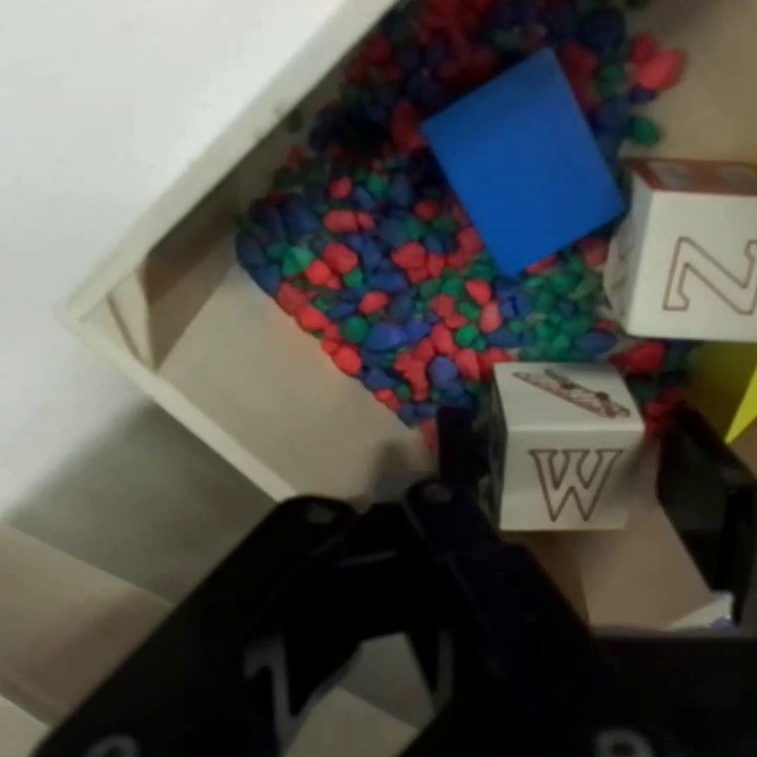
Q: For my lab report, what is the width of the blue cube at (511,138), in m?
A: 0.03
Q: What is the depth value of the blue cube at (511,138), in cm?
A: 15
